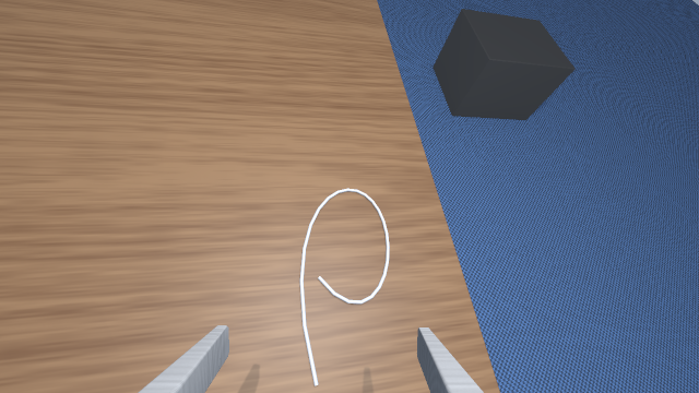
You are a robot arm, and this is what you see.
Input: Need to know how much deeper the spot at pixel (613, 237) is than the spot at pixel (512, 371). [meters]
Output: 0.38 m
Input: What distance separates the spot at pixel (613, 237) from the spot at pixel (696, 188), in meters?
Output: 0.81 m
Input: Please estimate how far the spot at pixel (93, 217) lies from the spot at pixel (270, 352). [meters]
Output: 0.22 m
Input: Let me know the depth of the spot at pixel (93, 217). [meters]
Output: 0.31 m
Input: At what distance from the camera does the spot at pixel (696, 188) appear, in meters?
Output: 1.67 m
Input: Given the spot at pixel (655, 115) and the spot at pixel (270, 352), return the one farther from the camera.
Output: the spot at pixel (655, 115)
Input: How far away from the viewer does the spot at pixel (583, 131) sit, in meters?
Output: 1.73 m
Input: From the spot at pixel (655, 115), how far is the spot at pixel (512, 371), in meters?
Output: 2.08 m
